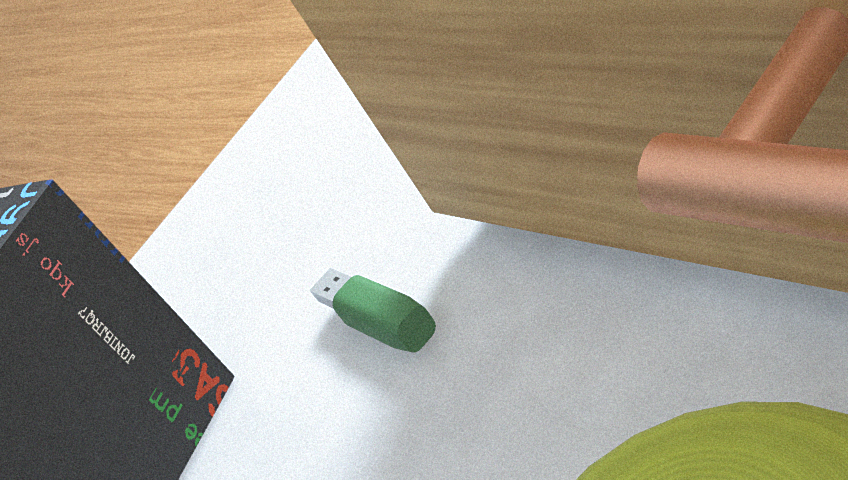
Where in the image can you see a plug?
[376, 310]

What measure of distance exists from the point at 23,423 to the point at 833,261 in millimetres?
164

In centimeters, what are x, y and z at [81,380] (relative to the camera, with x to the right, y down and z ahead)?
(-7.6, 3.1, 25.1)

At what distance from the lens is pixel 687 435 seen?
13.5 centimetres

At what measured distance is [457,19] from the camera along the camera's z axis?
21.1 cm

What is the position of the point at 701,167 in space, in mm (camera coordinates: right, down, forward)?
(35, -9, 143)

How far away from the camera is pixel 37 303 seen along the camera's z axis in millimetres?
244

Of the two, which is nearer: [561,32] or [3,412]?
[561,32]

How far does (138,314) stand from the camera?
0.266m

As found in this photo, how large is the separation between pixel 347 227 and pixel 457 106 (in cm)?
8.8

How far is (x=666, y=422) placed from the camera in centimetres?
14.6

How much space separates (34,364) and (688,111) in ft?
0.477

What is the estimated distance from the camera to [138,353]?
26.5 centimetres

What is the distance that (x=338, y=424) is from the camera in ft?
0.850

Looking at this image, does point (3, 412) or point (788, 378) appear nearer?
point (788, 378)

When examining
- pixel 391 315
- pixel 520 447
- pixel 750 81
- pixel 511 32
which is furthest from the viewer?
pixel 391 315

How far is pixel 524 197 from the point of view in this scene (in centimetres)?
24.7

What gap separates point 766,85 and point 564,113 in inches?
2.61
